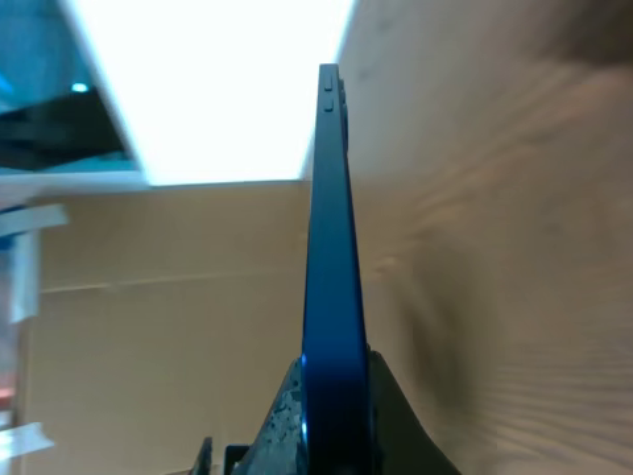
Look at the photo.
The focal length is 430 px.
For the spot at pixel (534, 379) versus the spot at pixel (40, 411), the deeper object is the spot at pixel (40, 411).
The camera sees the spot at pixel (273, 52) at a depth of 25.6 inches.
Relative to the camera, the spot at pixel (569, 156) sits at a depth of 8.9 inches.
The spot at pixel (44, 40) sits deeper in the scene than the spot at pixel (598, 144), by 19.2 inches.
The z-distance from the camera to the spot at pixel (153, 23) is 23.1 inches.
